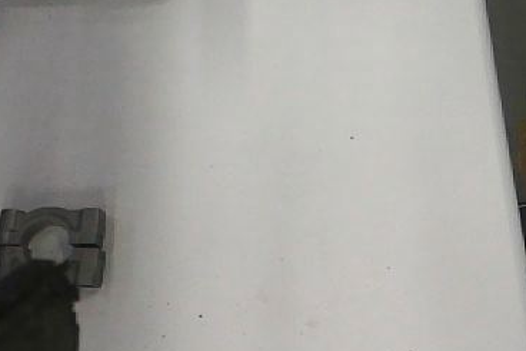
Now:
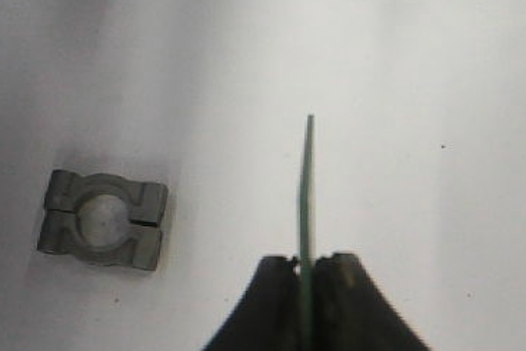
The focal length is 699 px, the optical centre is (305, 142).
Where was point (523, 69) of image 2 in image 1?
[419, 56]
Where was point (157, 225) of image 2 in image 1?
[98, 246]
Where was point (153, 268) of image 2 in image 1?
[99, 284]
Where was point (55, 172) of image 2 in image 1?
[2, 212]
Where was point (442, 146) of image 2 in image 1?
[352, 137]
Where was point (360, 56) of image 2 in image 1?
[269, 68]
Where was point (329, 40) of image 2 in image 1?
[239, 58]
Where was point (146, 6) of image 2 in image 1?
[72, 54]
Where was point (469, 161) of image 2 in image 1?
[377, 146]
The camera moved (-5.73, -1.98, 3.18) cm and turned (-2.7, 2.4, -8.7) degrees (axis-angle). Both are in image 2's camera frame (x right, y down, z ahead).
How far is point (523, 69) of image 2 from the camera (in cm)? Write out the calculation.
Match in image 1: (419, 56)
Lens distortion: small
Without the rotation = (419, 56) rotated by (2.7, -2.4, 8.7) degrees = (404, 39)
Disparity in x = 404 - 523 = -119 px
Pixels from centre = 404 - 305 = 99 px
Depth = (focal length * move right - pixels from centre * move ahead) / disparity = (699 * (-5.73) - 99 * 3.18) / (-119) = (-4005.27 - 314.82) / (-119) = -4320.09 / (-119) = 36.3 cm
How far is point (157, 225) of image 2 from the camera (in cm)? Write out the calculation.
Match in image 1: (98, 246)
Lens distortion: small
Without the rotation = (98, 246) rotated by (2.7, -2.4, 8.7) degrees = (56, 179)
Disparity in x = 56 - 157 = -101 px
Pixels from centre = 56 - 305 = -249 px
Depth = (focal length * move right - pixels from centre * move ahead) / disparity = (699 * (-5.73) - (-249) * 3.18) / (-101) = (-4005.27 - (-791.82)) / (-101) = -3213.45 / (-101) = 31.8 cm
